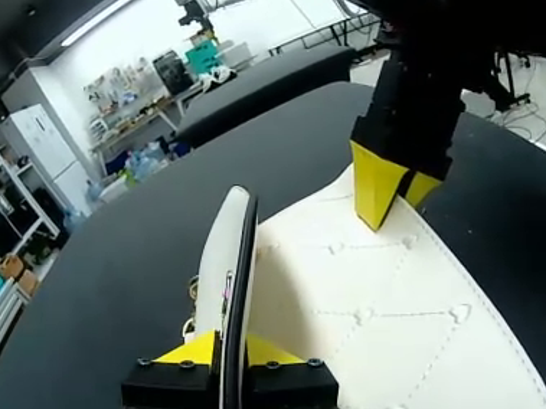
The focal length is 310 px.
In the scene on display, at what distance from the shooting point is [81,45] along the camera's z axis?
3.948 m

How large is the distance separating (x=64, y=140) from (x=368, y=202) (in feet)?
16.950

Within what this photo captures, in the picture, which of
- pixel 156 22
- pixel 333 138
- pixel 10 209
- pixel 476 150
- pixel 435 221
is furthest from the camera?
pixel 156 22

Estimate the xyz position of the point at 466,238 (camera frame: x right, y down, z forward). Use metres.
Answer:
(0.121, 0.018, 0.162)

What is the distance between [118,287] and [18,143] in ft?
13.851

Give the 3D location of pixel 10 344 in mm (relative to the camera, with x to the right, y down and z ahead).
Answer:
(-384, 205, 290)

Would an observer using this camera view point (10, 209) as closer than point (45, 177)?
Yes

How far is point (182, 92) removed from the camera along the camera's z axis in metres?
4.306

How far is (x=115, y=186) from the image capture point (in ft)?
12.295

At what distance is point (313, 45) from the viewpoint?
4493 mm

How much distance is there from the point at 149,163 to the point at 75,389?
3.789 m

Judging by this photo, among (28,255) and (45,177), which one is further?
(45,177)

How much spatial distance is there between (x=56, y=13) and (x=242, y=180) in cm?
536.9

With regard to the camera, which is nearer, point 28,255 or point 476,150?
point 476,150

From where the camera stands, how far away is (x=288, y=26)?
420.6 cm

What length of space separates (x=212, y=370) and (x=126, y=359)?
159 millimetres

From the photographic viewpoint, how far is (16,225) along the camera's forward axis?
252.8cm

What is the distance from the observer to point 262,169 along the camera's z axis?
378mm

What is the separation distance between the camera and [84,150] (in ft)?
13.593

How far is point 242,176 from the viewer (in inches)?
15.28

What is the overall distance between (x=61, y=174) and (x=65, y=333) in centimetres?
422.3

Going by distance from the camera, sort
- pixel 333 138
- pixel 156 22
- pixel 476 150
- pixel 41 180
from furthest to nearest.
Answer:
pixel 156 22
pixel 41 180
pixel 333 138
pixel 476 150

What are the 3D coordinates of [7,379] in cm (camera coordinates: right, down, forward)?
(-32.0, 21.4, 21.9)
